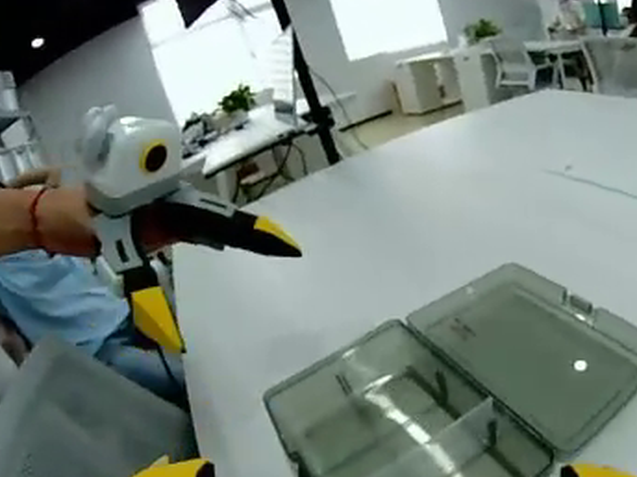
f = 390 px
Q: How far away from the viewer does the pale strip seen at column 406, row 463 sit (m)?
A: I'd say 0.172 m.
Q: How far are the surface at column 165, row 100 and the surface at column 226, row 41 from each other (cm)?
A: Estimated: 104.4 cm.
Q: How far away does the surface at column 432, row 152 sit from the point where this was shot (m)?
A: It's 0.752 m away.
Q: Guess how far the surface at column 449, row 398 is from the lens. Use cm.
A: 23.6 cm from the camera.
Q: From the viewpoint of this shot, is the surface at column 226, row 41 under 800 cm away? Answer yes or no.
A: yes
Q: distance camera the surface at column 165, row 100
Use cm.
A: I'd say 452.2 cm.
